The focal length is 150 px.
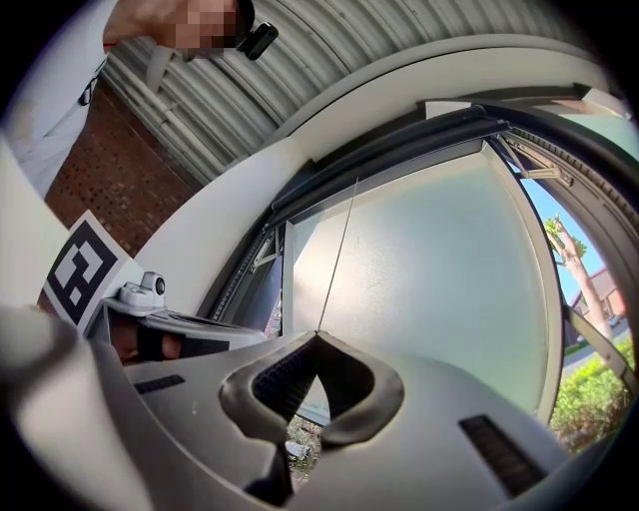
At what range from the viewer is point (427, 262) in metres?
0.335

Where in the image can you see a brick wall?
(109,170)

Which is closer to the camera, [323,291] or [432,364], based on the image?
[432,364]

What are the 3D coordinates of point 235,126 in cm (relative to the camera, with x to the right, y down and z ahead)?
(-86.5, -135.5, 114.2)

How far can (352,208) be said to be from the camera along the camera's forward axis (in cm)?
52.1

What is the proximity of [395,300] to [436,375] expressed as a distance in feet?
0.705

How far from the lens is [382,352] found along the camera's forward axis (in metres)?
0.340

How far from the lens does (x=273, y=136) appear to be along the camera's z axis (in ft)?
3.507

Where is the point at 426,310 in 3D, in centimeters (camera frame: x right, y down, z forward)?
(26.0, 12.9, 30.8)

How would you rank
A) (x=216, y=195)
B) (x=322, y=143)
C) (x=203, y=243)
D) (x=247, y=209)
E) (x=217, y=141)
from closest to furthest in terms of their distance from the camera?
(x=203, y=243) → (x=216, y=195) → (x=247, y=209) → (x=322, y=143) → (x=217, y=141)

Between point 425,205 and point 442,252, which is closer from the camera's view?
point 442,252

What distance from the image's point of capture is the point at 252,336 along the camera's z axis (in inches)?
4.53

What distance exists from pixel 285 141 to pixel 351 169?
801mm

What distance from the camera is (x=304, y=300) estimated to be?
1.788 feet

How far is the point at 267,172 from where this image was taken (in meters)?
0.735

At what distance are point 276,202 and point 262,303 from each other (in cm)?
43.1

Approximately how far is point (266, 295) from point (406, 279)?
473mm

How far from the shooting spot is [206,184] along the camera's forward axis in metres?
1.369
